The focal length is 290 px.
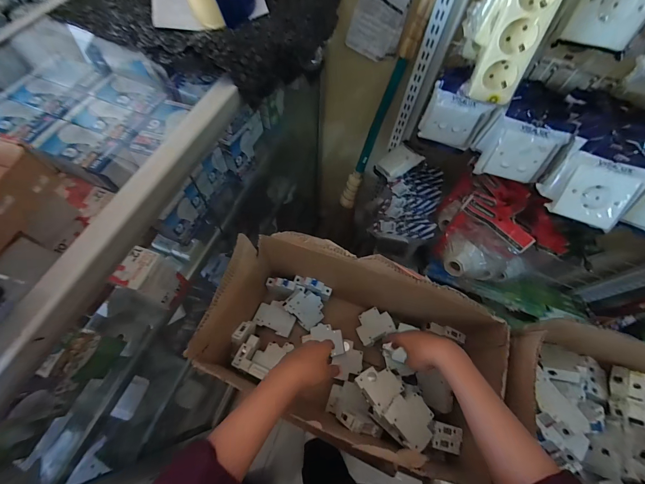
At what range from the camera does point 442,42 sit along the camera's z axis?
1.939 ft

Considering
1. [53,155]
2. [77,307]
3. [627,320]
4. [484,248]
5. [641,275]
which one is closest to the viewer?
[77,307]

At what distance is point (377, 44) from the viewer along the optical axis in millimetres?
673

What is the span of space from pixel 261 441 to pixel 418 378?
1.142 ft

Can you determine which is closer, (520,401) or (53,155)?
(520,401)

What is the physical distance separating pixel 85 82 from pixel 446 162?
850mm

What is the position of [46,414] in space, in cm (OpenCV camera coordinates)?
(-38.9, 24.2, 40.4)

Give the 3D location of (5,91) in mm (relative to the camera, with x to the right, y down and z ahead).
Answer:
(-527, -250, 476)

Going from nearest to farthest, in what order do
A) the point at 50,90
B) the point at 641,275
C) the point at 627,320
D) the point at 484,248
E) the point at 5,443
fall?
the point at 5,443, the point at 50,90, the point at 484,248, the point at 641,275, the point at 627,320

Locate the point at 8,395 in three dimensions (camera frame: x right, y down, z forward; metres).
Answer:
(-0.286, 0.139, 0.261)

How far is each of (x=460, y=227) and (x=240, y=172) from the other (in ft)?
1.774

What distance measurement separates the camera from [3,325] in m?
0.265

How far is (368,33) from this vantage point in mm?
663

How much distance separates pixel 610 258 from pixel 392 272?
1.049 meters

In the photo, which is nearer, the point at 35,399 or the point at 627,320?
the point at 35,399

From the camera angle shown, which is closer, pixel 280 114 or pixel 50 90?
pixel 50 90

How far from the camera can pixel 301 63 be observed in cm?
50.2

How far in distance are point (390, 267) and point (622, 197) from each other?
0.385 metres

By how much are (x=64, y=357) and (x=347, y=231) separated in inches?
34.20

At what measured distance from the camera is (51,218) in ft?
1.235

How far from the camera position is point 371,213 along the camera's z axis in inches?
32.82

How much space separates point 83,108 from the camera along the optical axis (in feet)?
1.554

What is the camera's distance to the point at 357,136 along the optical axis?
98.3 cm
